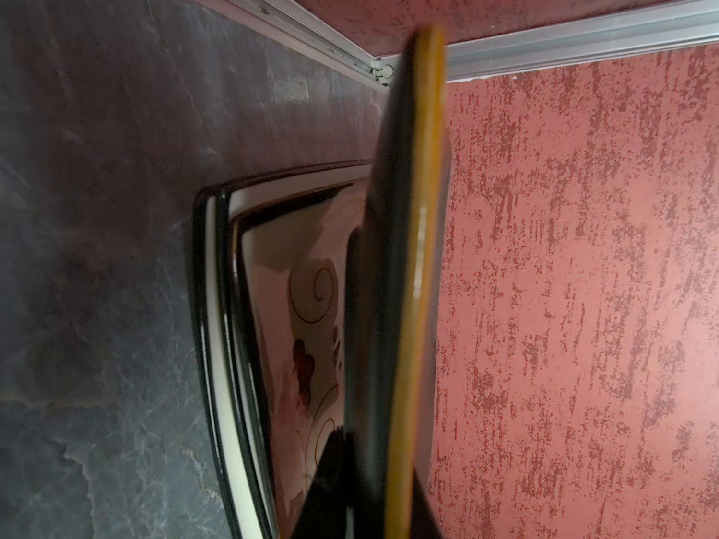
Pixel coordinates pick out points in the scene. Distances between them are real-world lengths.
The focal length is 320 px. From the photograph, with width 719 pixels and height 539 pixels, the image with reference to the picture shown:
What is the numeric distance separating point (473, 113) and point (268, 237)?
384 mm

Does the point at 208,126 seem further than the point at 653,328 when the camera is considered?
No

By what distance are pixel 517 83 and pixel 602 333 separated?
31.3cm

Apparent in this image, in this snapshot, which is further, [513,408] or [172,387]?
[513,408]

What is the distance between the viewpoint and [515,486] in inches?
20.51

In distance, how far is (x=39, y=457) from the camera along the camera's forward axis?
103 mm

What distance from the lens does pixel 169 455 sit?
0.142 meters

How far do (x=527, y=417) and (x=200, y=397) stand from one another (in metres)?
0.486

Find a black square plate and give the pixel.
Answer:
(417,275)

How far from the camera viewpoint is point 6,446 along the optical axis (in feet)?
0.314

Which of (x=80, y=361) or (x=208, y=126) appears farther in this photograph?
(x=208, y=126)

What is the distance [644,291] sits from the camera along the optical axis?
38.1cm

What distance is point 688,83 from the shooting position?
323 mm

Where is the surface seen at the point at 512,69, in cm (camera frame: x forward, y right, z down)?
(37.5, 18.2, -22.2)

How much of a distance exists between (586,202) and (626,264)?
3.30 inches

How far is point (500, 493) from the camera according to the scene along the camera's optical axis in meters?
0.537

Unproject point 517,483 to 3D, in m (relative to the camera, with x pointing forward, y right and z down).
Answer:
(0.518, 0.252, 0.318)

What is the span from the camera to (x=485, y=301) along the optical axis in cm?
46.6

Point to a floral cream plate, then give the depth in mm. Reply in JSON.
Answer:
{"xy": [301, 325], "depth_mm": 161}
